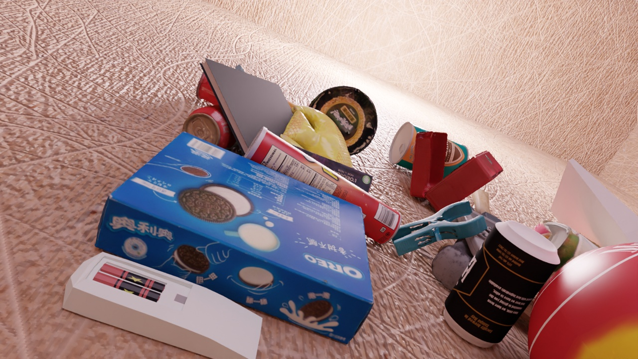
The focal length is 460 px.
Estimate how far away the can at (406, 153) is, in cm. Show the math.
Edge pixels: (396, 132), (466, 161)
Physical size ~ 16.9 cm
Apparent size = sqrt((466 - 396)**2 + (161 - 132)**2) = 76 px
Depth = focal length * physical size / apparent size = 460 * 16.9 / 76 = 102.3 cm
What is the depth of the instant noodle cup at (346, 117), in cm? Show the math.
Edge pixels: (324, 90), (370, 143)
Physical size ~ 14.1 cm
Apparent size = sqrt((370 - 324)**2 + (143 - 90)**2) = 70 px
Depth = focal length * physical size / apparent size = 460 * 14.1 / 70 = 92.7 cm
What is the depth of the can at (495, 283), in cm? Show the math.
Edge pixels: (536, 231), (463, 339)
Physical size ~ 14.1 cm
Apparent size = sqrt((536 - 463)**2 + (339 - 231)**2) = 130 px
Depth = focal length * physical size / apparent size = 460 * 14.1 / 130 = 49.9 cm
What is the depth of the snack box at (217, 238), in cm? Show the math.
Edge pixels: (107, 196), (373, 299)
Physical size ~ 29.1 cm
Apparent size = sqrt((373 - 107)**2 + (299 - 196)**2) = 285 px
Depth = focal length * physical size / apparent size = 460 * 29.1 / 285 = 47.0 cm
